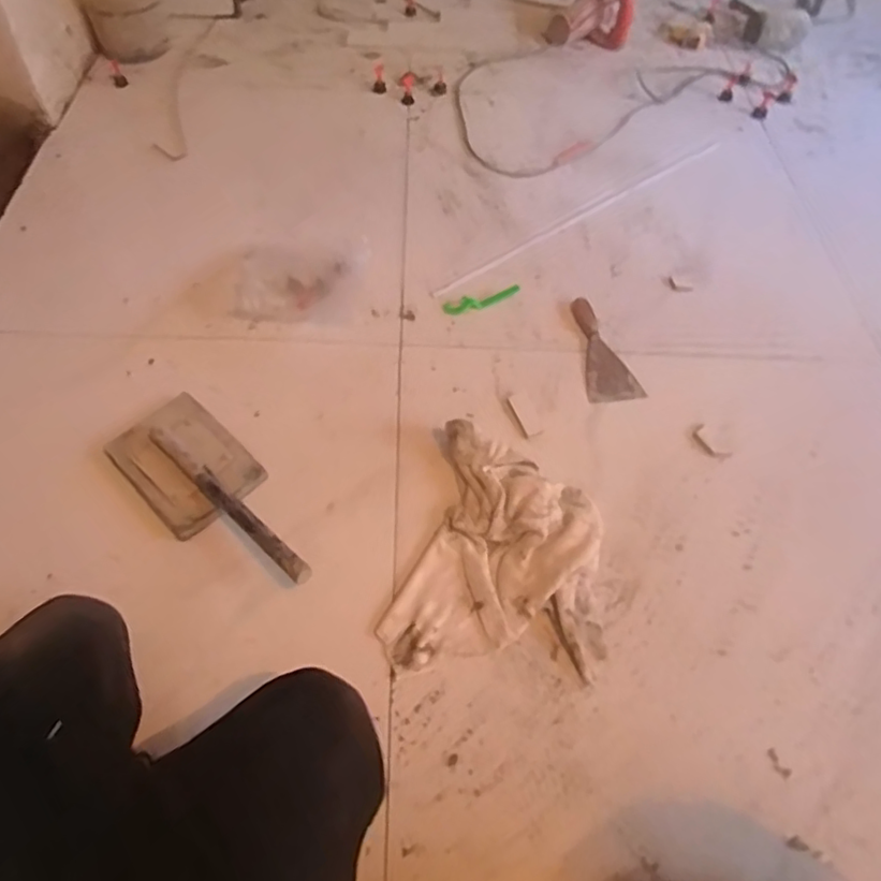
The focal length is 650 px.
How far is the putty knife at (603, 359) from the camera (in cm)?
108.6
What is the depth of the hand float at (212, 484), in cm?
90.4
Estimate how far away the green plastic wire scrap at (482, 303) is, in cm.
114.5
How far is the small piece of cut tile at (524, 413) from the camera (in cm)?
101.1
